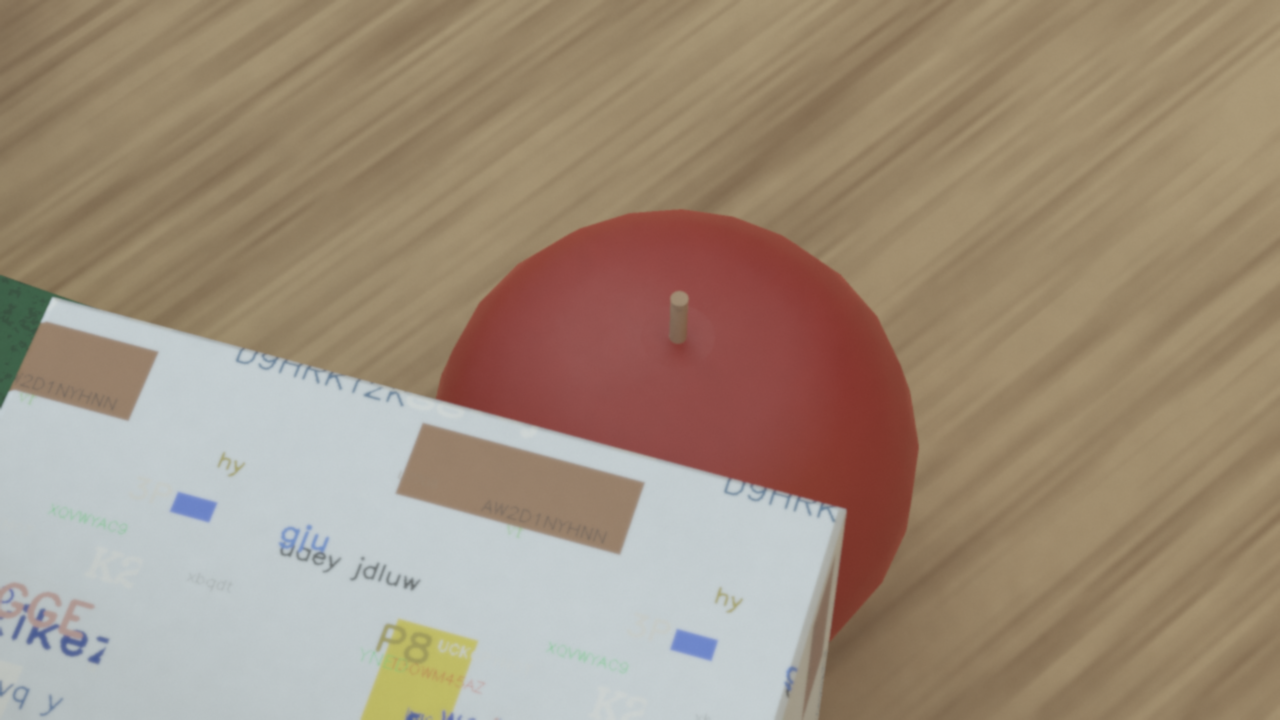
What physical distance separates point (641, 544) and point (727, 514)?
0.010 metres

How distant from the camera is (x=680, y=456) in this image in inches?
18.69

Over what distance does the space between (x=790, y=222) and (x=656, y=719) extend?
219mm

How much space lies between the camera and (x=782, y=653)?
368 millimetres

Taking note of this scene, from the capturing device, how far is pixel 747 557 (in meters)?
0.375

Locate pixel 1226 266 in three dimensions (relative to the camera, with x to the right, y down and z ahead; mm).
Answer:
(99, -16, 569)

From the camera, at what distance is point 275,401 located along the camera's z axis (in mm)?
384

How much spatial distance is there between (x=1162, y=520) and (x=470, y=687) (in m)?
0.206

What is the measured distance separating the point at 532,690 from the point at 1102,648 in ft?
0.614

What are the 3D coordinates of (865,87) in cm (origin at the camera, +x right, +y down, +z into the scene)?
(3.9, -4.8, 58.8)

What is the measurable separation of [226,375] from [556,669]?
5.3 centimetres

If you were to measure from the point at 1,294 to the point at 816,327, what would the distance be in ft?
0.439

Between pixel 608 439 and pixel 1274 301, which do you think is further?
pixel 1274 301

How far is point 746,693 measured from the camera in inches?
14.41

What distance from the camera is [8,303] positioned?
0.530 metres

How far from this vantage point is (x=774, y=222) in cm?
57.3

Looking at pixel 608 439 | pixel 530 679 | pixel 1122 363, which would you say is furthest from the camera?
pixel 1122 363

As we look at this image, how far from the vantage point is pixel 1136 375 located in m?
0.558

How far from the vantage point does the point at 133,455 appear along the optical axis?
380 millimetres

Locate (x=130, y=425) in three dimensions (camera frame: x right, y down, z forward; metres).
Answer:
(-0.058, 0.007, 0.382)

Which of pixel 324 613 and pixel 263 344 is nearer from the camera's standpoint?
pixel 324 613

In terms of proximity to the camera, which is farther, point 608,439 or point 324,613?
point 608,439

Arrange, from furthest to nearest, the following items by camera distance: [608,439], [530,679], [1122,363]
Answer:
[1122,363], [608,439], [530,679]
